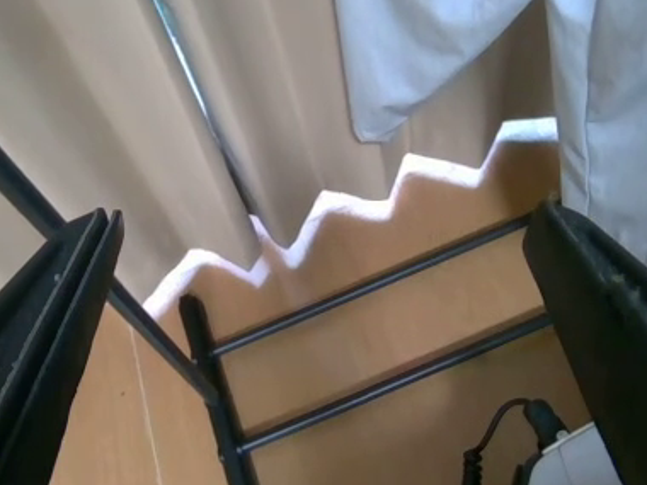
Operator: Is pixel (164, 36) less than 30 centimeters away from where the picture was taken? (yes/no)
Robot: no
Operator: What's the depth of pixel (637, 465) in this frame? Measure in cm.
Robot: Maybe 12.2 centimeters.
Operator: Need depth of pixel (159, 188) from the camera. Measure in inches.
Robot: Close to 27.9 inches.
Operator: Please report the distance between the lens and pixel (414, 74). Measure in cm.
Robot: I'd say 51.2 centimeters.
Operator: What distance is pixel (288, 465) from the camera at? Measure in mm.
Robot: Roughly 772 millimeters.
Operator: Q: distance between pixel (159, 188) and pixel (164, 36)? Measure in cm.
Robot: Estimated: 21.2 centimeters.
